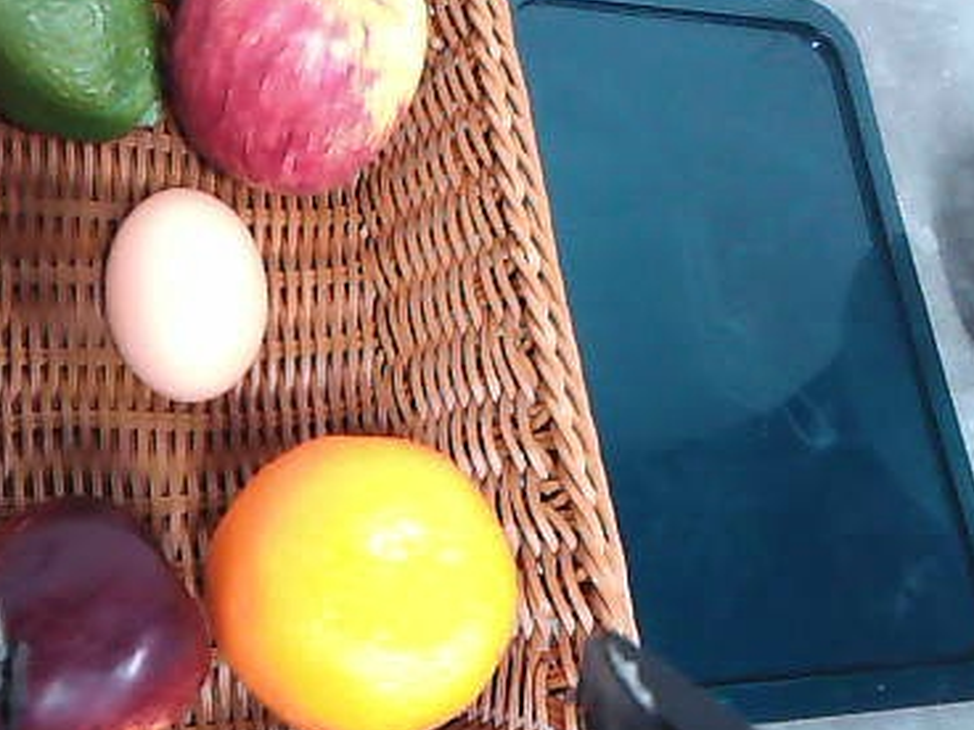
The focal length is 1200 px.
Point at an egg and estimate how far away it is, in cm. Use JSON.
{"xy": [183, 268], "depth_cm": 31.5}
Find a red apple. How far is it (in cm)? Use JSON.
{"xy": [300, 22], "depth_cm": 31.1}
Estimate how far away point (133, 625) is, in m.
0.261
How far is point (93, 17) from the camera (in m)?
0.319
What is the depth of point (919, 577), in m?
0.413
